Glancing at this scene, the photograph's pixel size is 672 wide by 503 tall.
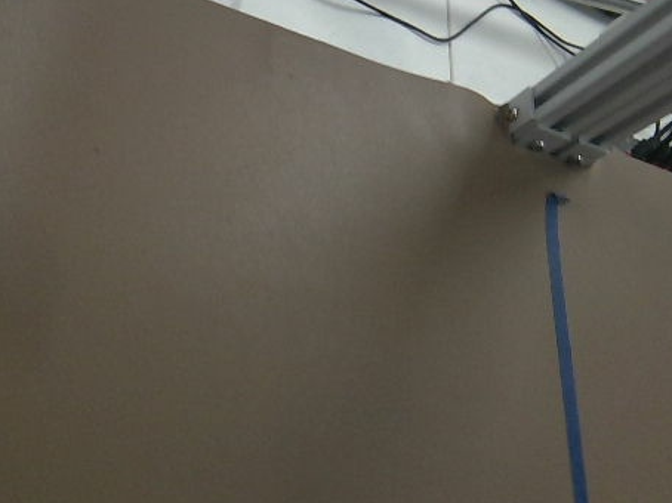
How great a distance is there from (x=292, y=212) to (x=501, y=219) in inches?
5.47

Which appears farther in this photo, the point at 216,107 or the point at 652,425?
the point at 652,425

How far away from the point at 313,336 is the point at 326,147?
10.9 centimetres

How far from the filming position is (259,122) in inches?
14.26

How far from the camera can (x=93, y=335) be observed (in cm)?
28.3

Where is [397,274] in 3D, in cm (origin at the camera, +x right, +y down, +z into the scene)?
(3.2, 1.2, 37.0)

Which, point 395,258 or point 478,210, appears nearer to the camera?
point 395,258

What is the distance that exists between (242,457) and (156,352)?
0.058 meters

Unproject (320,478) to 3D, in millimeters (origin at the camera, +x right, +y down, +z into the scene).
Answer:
(-7, 100, 309)

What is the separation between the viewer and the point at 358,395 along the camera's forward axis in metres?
0.333

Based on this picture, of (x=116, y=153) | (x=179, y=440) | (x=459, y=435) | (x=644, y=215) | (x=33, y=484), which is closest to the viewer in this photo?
(x=33, y=484)

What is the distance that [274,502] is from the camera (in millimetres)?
295

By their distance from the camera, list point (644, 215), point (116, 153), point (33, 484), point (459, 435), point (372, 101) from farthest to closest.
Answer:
point (644, 215) > point (372, 101) > point (459, 435) > point (116, 153) > point (33, 484)

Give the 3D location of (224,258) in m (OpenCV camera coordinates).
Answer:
(-0.053, 0.003, 0.325)

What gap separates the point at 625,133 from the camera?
0.434 meters

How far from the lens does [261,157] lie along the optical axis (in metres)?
0.355

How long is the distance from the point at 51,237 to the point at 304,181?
5.23 inches

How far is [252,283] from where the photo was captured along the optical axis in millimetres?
327

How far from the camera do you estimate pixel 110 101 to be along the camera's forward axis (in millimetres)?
324

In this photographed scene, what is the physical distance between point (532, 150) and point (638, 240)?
9.7cm

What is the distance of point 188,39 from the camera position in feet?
1.181

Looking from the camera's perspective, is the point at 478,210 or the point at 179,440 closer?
the point at 179,440

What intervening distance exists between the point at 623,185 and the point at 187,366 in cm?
33.9
